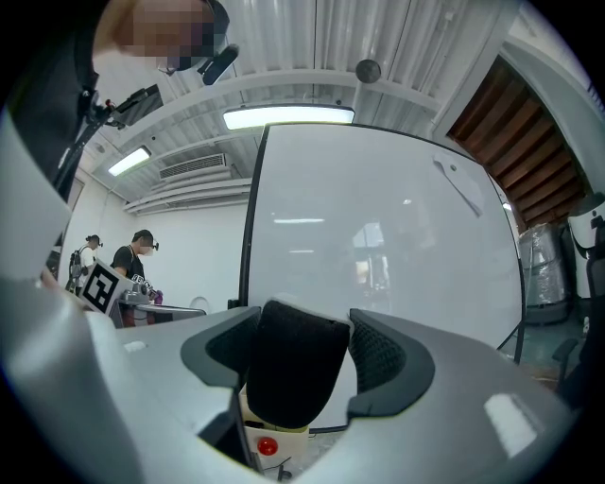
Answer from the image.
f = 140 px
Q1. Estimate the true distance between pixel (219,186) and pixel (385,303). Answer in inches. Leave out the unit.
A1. 102.2

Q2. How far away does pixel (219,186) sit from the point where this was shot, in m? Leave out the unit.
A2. 2.077

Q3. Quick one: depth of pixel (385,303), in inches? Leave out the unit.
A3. 10.3

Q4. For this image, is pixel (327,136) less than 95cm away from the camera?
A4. Yes

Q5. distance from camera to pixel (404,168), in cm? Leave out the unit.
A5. 37.6

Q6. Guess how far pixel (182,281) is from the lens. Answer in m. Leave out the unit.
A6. 2.023

